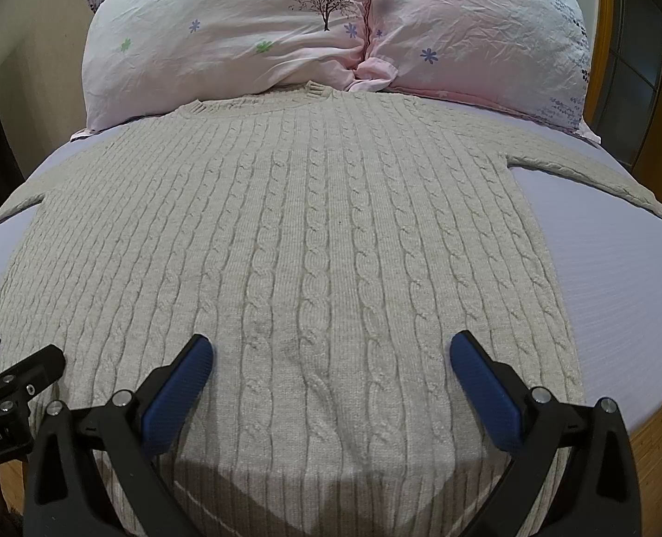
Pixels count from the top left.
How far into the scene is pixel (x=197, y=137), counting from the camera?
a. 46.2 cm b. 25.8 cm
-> b. 25.8 cm
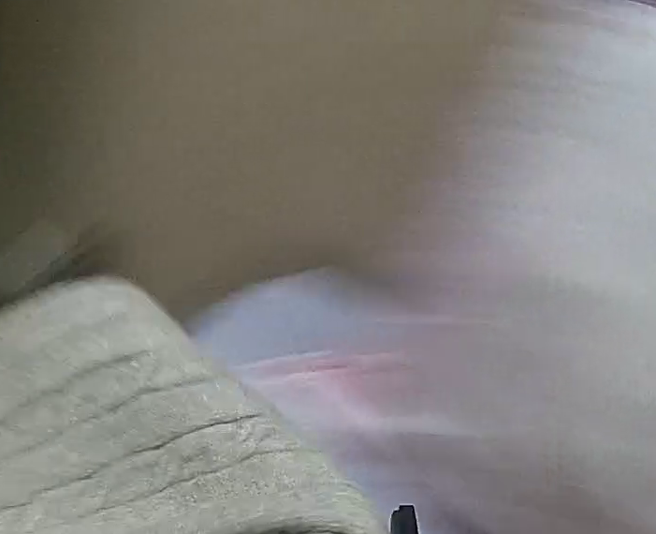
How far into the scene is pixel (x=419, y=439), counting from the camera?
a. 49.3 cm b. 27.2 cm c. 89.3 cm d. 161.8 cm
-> b. 27.2 cm
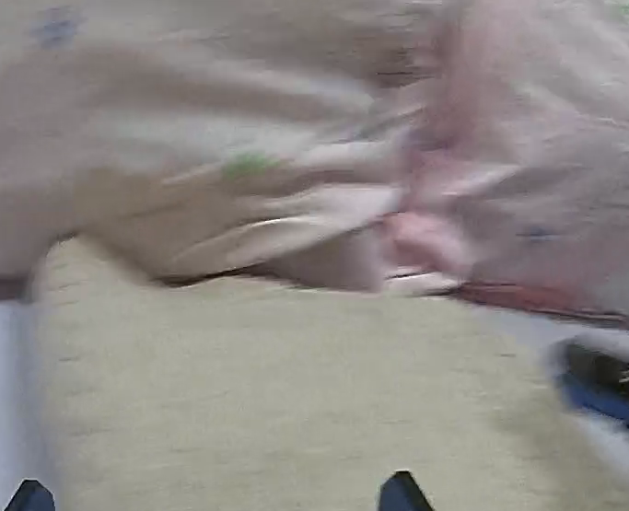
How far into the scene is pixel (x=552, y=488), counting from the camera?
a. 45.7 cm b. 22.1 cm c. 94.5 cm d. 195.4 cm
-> b. 22.1 cm
